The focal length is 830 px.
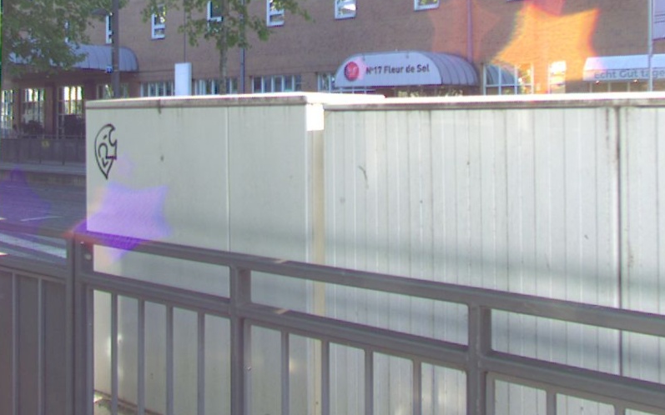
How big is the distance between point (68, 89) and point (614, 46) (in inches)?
1211

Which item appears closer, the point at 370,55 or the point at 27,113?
the point at 370,55

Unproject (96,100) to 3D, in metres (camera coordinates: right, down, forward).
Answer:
(-0.87, -0.38, 2.97)

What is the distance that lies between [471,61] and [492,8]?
2.00m

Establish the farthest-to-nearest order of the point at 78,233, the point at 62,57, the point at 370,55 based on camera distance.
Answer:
the point at 370,55
the point at 62,57
the point at 78,233

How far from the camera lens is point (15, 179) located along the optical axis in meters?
22.6

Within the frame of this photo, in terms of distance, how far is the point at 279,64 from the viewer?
3689cm

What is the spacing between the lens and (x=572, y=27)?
29047 mm

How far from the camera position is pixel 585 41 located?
94.5 feet

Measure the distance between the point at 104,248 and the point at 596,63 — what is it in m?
21.8

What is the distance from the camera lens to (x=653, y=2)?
908 inches

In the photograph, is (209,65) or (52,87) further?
(52,87)

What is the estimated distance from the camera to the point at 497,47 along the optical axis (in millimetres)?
30683

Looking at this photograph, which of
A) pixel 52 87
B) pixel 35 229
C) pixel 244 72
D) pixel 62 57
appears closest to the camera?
pixel 35 229

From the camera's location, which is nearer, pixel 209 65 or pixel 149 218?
pixel 149 218

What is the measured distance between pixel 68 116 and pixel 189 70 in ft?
35.5

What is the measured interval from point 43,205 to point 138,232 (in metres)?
5.12

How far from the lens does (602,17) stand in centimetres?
2843

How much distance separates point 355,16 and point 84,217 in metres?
22.1

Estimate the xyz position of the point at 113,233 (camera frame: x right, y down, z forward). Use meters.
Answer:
(-3.27, 0.39, 12.27)

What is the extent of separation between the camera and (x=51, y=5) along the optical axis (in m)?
28.5

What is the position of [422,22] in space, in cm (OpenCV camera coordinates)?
(346, -701, 3240)

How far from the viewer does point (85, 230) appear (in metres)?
12.6
